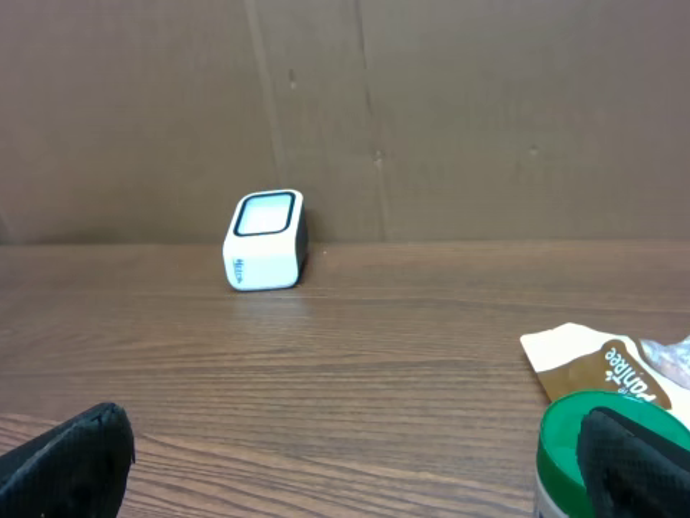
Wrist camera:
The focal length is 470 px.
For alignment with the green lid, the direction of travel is right.
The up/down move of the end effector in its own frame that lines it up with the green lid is 3.7 inches down.
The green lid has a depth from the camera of 7.8 inches.
